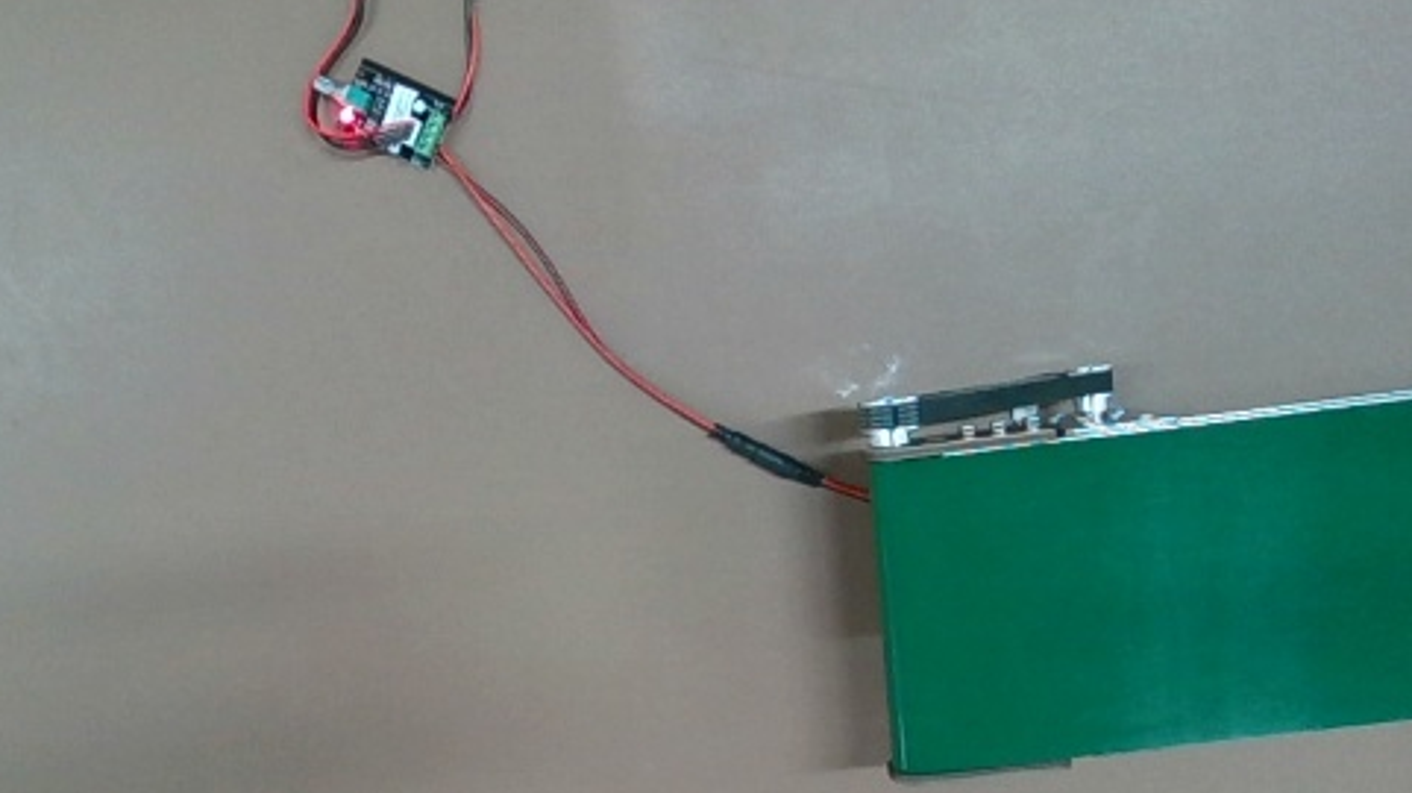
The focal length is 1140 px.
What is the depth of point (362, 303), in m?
0.566
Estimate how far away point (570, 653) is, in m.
0.596
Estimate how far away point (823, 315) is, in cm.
55.8
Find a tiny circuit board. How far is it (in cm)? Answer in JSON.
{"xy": [403, 107], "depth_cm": 53.8}
